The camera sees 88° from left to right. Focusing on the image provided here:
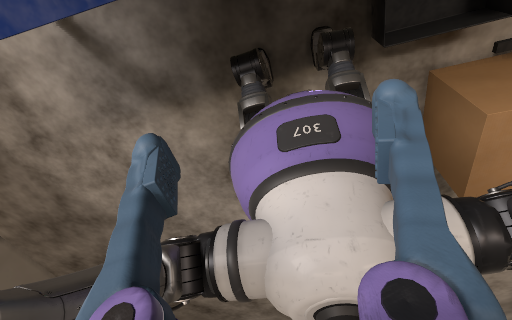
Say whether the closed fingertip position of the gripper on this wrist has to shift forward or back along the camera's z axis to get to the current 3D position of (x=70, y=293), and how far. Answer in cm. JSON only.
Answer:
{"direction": "forward", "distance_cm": 13.0}

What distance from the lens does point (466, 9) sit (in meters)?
1.212

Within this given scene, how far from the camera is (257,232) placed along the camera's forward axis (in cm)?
41.4

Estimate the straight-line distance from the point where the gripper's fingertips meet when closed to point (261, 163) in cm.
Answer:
37.3

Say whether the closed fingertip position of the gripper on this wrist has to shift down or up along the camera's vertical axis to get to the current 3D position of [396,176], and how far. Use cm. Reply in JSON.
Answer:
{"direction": "down", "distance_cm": 1.9}

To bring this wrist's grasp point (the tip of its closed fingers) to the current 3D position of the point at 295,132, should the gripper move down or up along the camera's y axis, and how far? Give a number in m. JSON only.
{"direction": "up", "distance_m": 0.038}

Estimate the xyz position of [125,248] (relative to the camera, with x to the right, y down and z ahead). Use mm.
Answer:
(-41, 28, 84)

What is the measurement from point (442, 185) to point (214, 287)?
6.662 feet

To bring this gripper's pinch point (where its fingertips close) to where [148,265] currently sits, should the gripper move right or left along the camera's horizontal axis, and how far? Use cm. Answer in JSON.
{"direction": "left", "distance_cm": 4.0}

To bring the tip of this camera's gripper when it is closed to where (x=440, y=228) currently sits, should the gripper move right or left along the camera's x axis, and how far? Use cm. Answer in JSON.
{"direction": "right", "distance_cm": 3.9}

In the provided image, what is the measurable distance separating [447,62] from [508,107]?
0.460 metres

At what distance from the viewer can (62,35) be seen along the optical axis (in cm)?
136.4

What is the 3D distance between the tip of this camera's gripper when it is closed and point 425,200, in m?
0.081

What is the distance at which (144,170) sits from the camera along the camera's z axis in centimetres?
11.6

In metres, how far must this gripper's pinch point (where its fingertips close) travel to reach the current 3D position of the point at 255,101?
0.852

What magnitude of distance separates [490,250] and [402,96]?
365 mm

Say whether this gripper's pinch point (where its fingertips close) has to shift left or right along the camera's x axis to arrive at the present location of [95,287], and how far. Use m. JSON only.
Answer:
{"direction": "left", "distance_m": 0.050}

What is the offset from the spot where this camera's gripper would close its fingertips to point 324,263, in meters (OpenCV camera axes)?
(0.083, 0.147, 0.205)

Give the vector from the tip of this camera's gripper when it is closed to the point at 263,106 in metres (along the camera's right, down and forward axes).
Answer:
(0.023, -0.184, 0.848)

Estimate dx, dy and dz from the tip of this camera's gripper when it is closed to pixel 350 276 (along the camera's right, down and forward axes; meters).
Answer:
(0.113, 0.159, 0.195)
